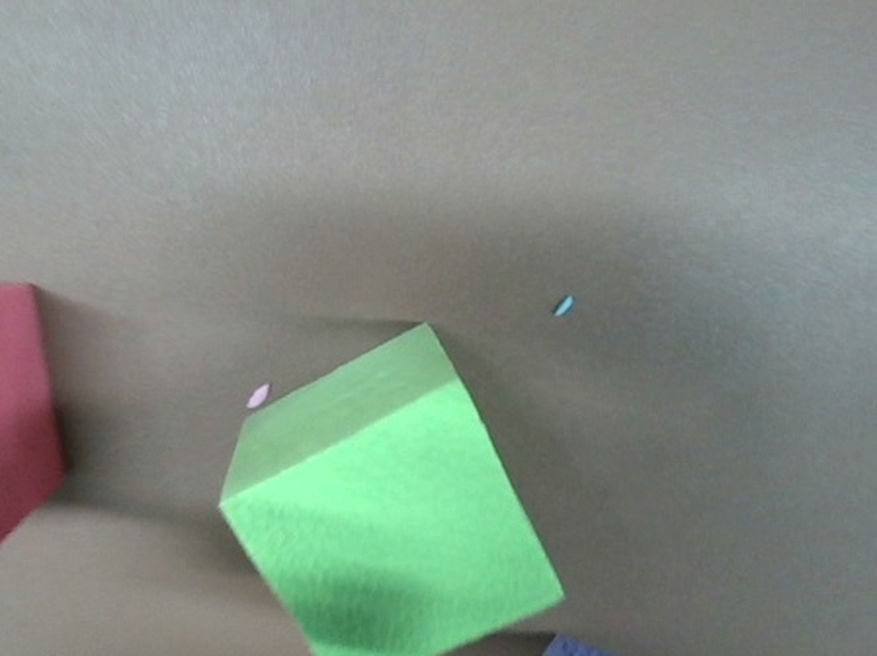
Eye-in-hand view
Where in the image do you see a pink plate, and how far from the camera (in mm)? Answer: Pink plate not visible
